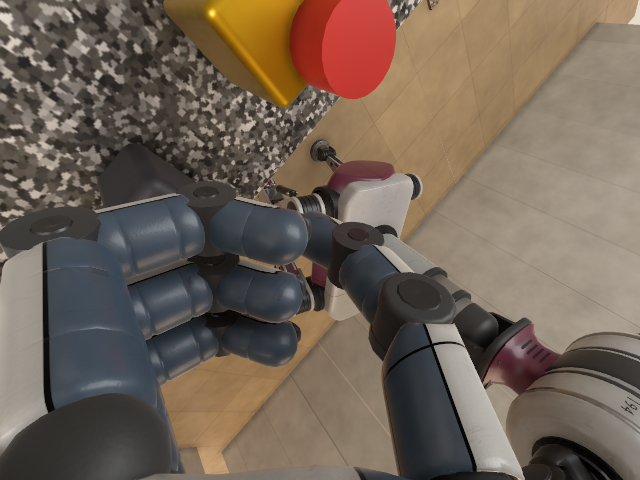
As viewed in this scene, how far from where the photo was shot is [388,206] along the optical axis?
36.28 inches

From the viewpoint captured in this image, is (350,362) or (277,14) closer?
(277,14)

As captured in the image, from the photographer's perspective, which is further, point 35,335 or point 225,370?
point 225,370

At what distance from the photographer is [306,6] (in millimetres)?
145

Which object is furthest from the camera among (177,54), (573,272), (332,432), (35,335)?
(332,432)

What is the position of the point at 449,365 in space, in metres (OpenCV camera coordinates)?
(0.029, 0.028, 0.072)

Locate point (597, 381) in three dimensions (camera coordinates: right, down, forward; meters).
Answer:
(0.446, 0.227, 0.514)

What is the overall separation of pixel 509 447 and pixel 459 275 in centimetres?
201.8

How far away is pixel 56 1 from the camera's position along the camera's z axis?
160mm

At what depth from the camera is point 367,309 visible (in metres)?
0.100

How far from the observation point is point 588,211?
1.702 m

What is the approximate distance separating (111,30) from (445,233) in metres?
2.100

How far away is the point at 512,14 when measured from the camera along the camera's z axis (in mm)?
1626

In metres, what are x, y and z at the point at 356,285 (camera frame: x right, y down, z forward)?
(0.012, 0.015, 0.104)

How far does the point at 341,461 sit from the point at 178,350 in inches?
83.46

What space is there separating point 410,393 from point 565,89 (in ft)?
8.857

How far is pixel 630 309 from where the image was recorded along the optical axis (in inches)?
57.39

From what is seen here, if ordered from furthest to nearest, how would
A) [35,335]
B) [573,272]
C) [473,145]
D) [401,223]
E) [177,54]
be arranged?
[473,145]
[573,272]
[401,223]
[177,54]
[35,335]

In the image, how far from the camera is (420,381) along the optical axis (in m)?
0.071

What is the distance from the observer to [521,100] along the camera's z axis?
2100 mm

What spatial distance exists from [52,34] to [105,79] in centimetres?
2.8

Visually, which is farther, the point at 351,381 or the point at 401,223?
the point at 351,381

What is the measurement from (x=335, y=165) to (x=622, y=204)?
5.028 feet
